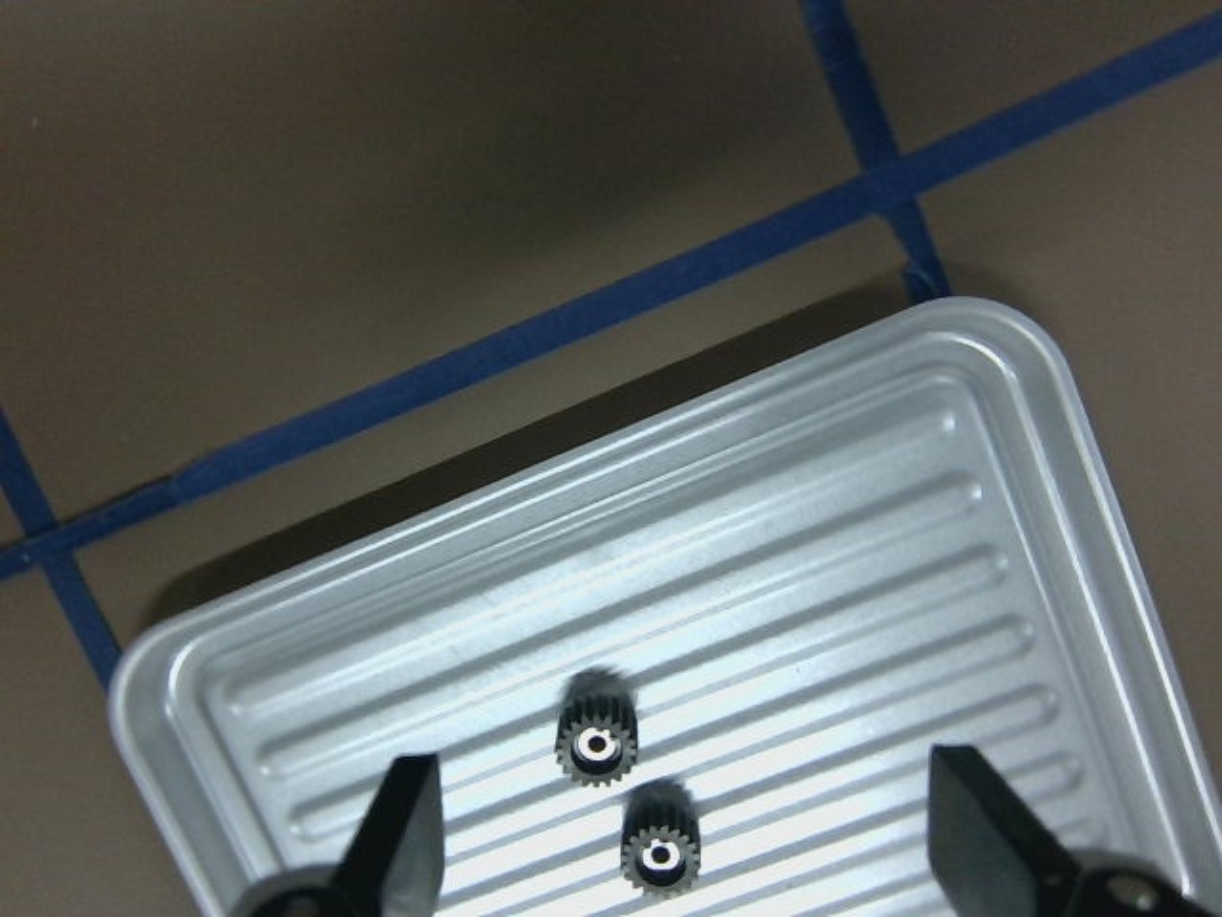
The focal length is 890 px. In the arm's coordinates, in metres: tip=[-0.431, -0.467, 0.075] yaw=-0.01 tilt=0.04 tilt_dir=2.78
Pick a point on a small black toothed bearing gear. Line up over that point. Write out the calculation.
Small black toothed bearing gear: pixel (596, 734)
Where the gripper would land: (670, 645)
Gap right in the picture ≈ -0.020 m
Gap up in the picture ≈ -0.022 m
Picture right, in the arm's axes = (cos(yaw), sin(yaw)) = (cos(-0.01), sin(-0.01)) = (1.000, -0.010)
Picture up, in the arm's axes = (-sin(yaw), cos(yaw)) = (0.010, 1.000)
Move = gap right × picture right + gap up × picture up = -0.020 × (1.000, -0.010) + (-0.022) × (0.010, 1.000) = (-0.020, -0.022) m
New position = tip + move = (-0.431, -0.467) + (-0.020, -0.022) = (-0.451, -0.489) m
Length of the move = √((-0.020)² + (-0.022)²) = 0.030 m
Lined up already (within 0.02 m)? 0.030 ≥ 0.02, so no
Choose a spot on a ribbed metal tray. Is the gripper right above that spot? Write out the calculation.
Ribbed metal tray: pixel (854, 558)
Where the gripper would land: (670, 645)
Gap right in the picture ≈ 0.049 m
Gap up in the picture ≈ 0.023 m
Picture right, in the arm's axes = (cos(yaw), sin(yaw)) = (cos(-0.01), sin(-0.01)) = (1.000, -0.010)
Picture up, in the arm's axes = (-sin(yaw), cos(yaw)) = (0.010, 1.000)
Move = gap right × picture right + gap up × picture up = 0.049 × (1.000, -0.010) + 0.023 × (0.010, 1.000) = (0.049, 0.023) m
New position = tip + move = (-0.431, -0.467) + (0.049, 0.023) = (-0.382, -0.444) m
Length of the move = √(0.049² + 0.023²) = 0.054 m
Lined up (within 0.02 m)? 0.054 ≥ 0.02, so no
